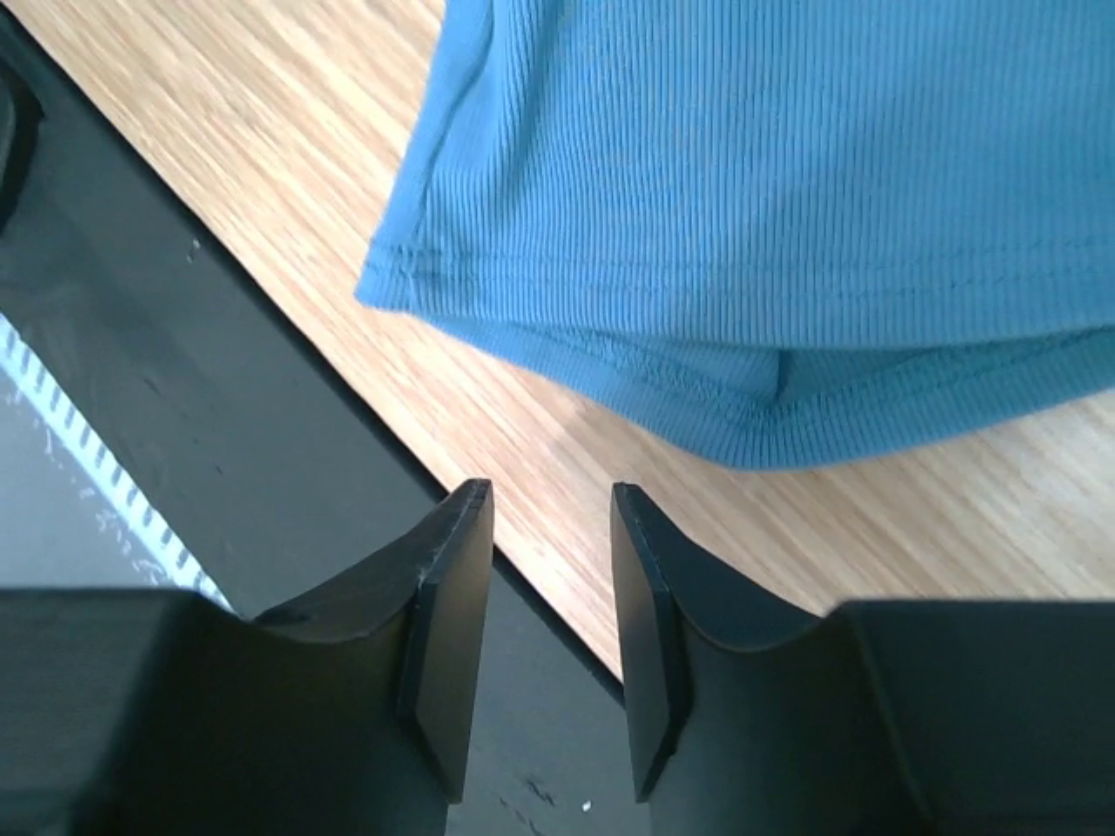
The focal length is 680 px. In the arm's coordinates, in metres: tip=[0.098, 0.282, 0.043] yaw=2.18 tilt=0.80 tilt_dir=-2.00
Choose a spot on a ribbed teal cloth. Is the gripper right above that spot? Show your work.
Ribbed teal cloth: at (804, 234)
Going straight down, the gripper lands at: (605, 465)
Gap right in the picture ≈ 0.047 m
Gap up in the picture ≈ 0.056 m
Picture right, in the arm's axes = (cos(yaw), sin(yaw)) = (cos(2.18), sin(2.18)) = (-0.572, 0.820)
Picture up, in the arm's axes = (-sin(yaw), cos(yaw)) = (-0.820, -0.572)
Move = gap right × picture right + gap up × picture up = 0.047 × (-0.572, 0.820) + 0.056 × (-0.820, -0.572) = (-0.073, 0.007) m
Goal = tip + move = (0.098, 0.282) + (-0.073, 0.007) = (0.025, 0.289) m
Length of the move = √((-0.073)² + 0.007²) = 0.073 m
Lined up (within 0.02 m)? 0.073 ≥ 0.02, so no
